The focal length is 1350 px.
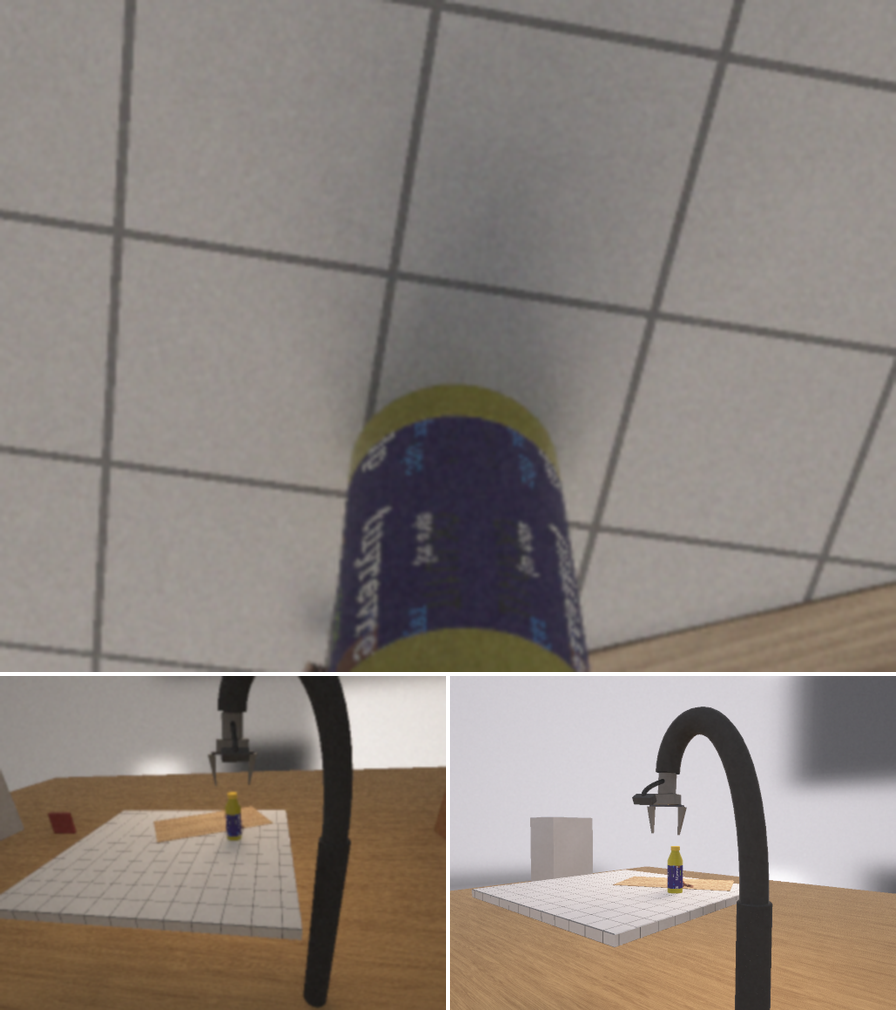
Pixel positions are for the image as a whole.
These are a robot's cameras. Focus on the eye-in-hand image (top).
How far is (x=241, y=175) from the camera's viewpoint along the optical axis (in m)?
0.291

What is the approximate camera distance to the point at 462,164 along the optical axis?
290 millimetres

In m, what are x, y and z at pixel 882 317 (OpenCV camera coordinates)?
(0.100, -0.004, 0.307)

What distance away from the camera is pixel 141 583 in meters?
0.339

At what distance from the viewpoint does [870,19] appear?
10.89 inches

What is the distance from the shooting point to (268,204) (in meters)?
0.294

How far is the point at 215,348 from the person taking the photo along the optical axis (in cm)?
30.9

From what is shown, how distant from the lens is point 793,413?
1.045 feet

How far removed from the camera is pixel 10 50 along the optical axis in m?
0.278

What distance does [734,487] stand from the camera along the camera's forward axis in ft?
1.076
